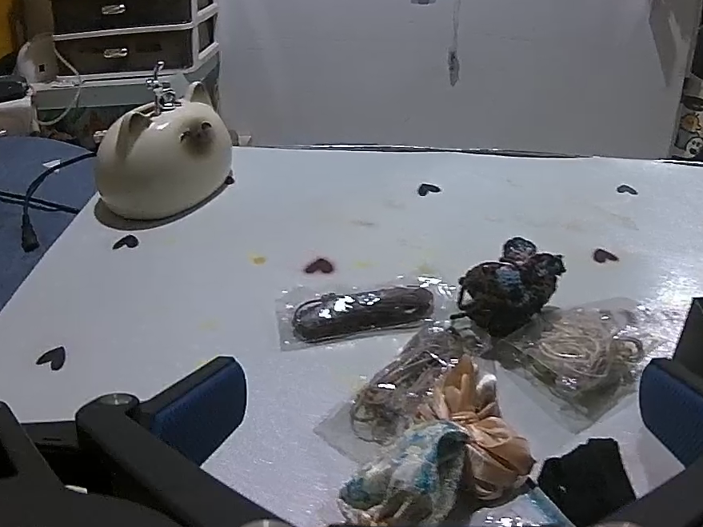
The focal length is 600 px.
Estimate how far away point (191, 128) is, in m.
0.628
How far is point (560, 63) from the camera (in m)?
1.372
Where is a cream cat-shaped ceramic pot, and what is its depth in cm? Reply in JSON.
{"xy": [161, 165], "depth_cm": 59.3}
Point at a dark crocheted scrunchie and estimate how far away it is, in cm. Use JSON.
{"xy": [513, 285], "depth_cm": 46.8}
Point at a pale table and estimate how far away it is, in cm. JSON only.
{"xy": [365, 217], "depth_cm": 65.6}
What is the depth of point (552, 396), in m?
0.442
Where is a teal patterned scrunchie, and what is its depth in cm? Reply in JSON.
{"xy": [409, 469], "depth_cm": 30.2}
